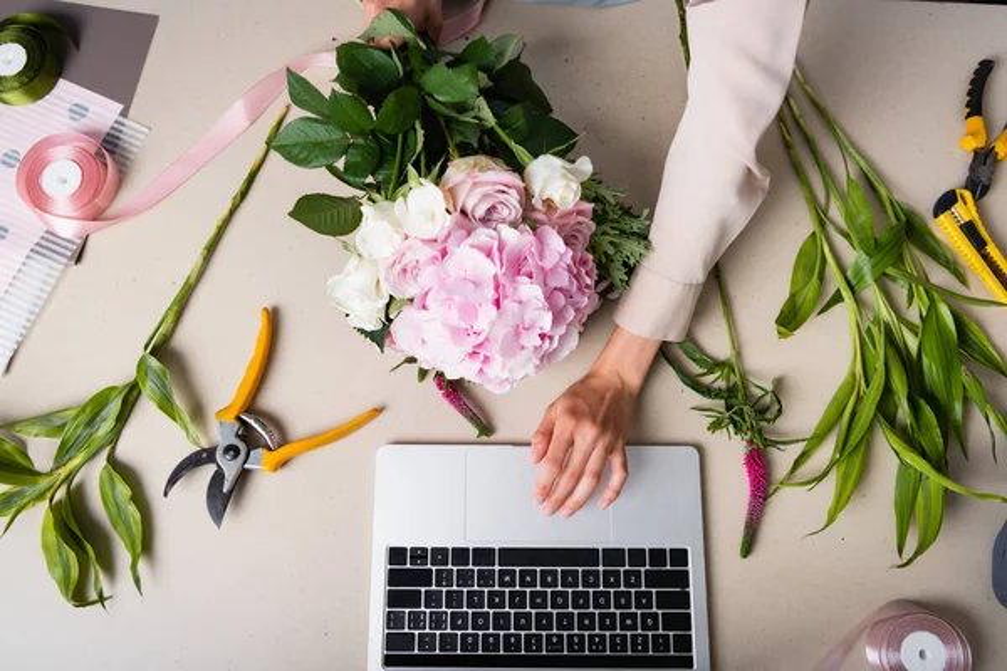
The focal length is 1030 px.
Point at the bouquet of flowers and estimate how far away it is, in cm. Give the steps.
Location: (457, 208)
Endpoints: (346, 44), (561, 359)
Apparent size = √((561 − 346)² + (359 − 44)²) = 381 px
Physical size ≈ 30.8 cm
Distance = focal length × physical size / apparent size = 1030 × 30.8 / 381 = 83.3 cm
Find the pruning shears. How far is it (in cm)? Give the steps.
Location: (250, 436)
Endpoints: (166, 495), (272, 327)
Apparent size = √((272 − 166)² + (495 − 327)²) = 199 px
Physical size ≈ 19.0 cm
Distance = focal length × physical size / apparent size = 1030 × 19.0 / 199 = 98.3 cm
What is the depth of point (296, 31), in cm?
110.0
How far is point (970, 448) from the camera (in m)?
0.992
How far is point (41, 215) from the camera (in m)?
1.029
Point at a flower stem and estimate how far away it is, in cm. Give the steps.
Location: (208, 250)
Endpoints: (125, 415), (289, 106)
Apparent size = √((289 − 125)² + (415 − 106)²) = 350 px
Physical size ≈ 34.8 cm
Distance = focal length × physical size / apparent size = 1030 × 34.8 / 350 = 102.4 cm
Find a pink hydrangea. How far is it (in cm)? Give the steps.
Location: (497, 306)
Endpoints: (395, 346), (593, 267)
Apparent size = √((593 − 395)² + (346 − 267)²) = 213 px
Physical size ≈ 16.5 cm
Distance = focal length × physical size / apparent size = 1030 × 16.5 / 213 = 79.8 cm
